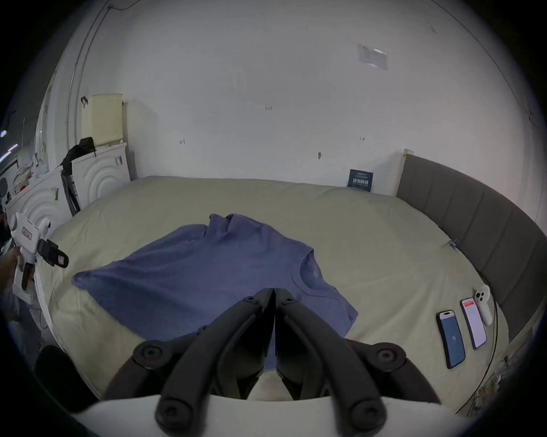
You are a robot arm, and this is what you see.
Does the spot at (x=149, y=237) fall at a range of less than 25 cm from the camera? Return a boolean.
False
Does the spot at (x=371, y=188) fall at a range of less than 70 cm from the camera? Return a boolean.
False
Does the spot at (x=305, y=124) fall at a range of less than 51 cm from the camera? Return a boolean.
False
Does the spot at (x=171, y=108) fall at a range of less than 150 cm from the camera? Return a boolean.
True
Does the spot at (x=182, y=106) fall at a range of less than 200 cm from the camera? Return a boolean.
True
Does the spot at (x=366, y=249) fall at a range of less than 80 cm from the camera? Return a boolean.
True
